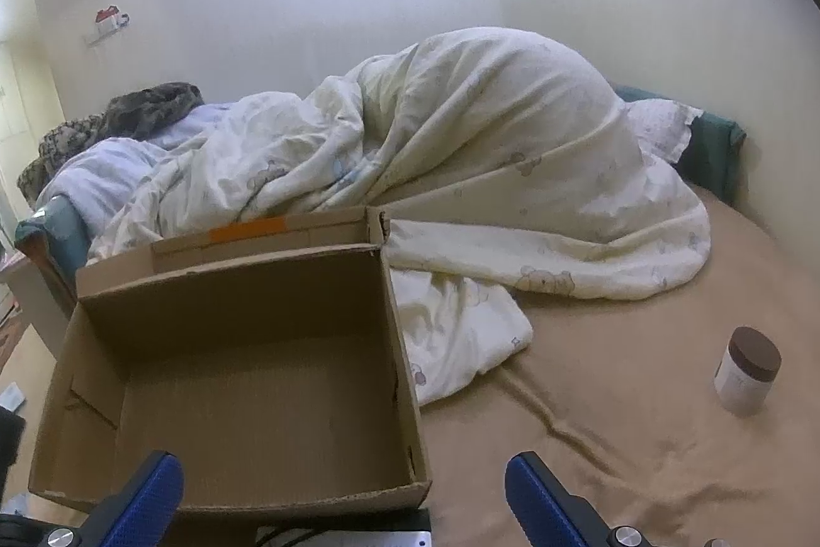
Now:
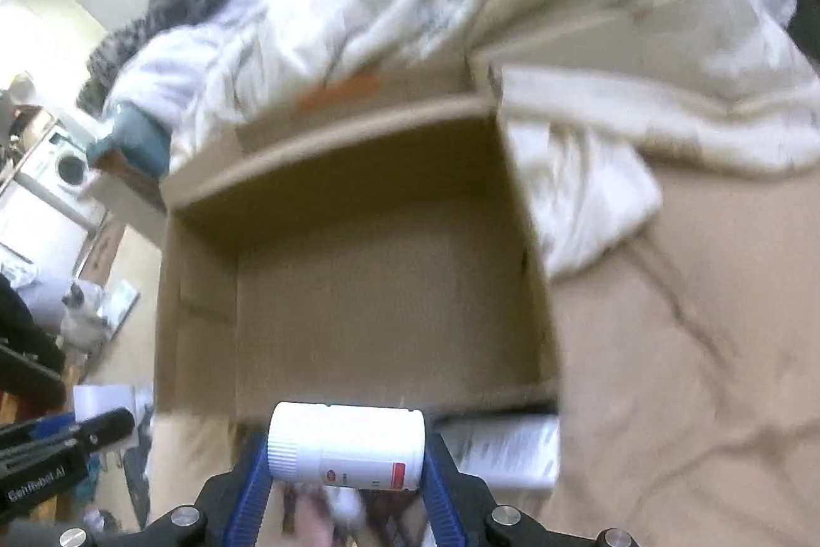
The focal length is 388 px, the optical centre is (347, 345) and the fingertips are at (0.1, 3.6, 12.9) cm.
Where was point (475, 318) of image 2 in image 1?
[347, 443]
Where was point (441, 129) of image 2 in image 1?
[333, 265]
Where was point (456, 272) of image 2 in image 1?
[333, 404]
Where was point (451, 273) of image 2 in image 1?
[327, 404]
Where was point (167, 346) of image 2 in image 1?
[51, 430]
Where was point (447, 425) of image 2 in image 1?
[316, 540]
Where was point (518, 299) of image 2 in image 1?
[390, 427]
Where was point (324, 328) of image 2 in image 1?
[202, 443]
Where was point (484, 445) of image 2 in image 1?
out of view
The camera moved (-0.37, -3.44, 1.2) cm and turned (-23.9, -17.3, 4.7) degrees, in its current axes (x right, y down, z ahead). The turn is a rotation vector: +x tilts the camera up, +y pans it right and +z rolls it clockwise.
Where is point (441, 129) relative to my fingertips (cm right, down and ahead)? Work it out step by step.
Same point in image 1: (333, 265)
Lens distortion: too large to triangulate
Depth by eye ≈ 22.9 cm
Right of the camera ≈ 6.4 cm
Down from the camera ≈ -14.7 cm
From the fingertips = (right, down, depth) − fingertips = (6.4, -14.7, 22.9) − (0.1, 3.6, 12.9) = (6.3, -18.3, 10.0) cm
Is that point where the fingertips would close? no
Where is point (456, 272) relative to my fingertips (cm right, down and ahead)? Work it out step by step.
Same point in image 1: (333, 404)
Lens distortion: small
With the camera's turn undone = (333, 404) rotated by (23.9, 17.3, -4.7) degrees = (454, 233)
Disparity in y = 233 − 272 = -39 px
Pixels from centre = 233 − 345 = -112 px
Depth = (focal length × move down − pixels from centre × move ahead) / disparity = (388 × (-3.44) − (-112) × 1.2) / (-39) = (-1334.72 − (-134.4)) / (-39) = -1200.32 / (-39) = 30.8 cm
Right of the camera ≈ 9.0 cm
Down from the camera ≈ -6.0 cm
From the fingertips = (right, down, depth) − fingertips = (9.0, -6.0, 30.8) − (0.1, 3.6, 12.9) = (8.9, -9.6, 17.9) cm
Is that point where the fingertips would close? no
